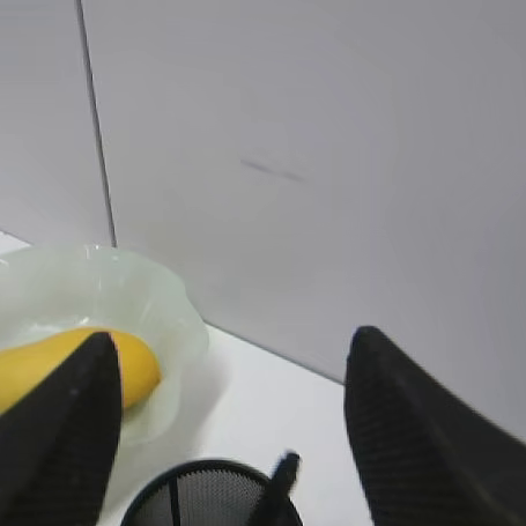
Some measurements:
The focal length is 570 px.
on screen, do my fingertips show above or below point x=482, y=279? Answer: below
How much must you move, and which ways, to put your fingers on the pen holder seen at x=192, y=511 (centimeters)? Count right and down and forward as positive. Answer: [-2, 17, 11]
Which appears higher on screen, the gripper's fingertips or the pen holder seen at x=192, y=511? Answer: the gripper's fingertips
